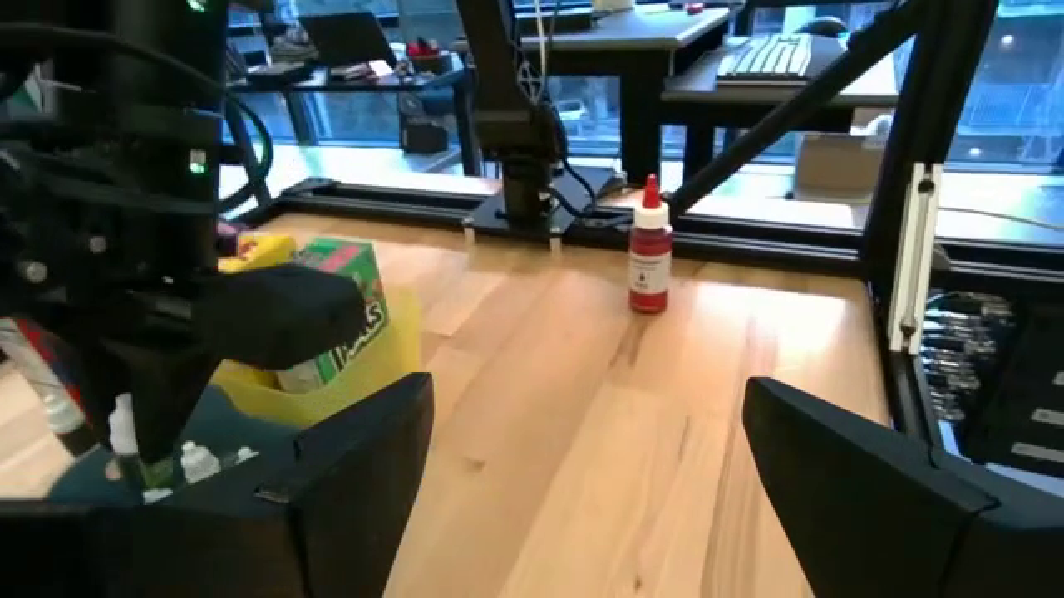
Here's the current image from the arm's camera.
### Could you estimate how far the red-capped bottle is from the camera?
44.7 centimeters.

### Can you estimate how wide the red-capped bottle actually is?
3.5 centimeters.

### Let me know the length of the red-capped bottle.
12.0 centimeters.

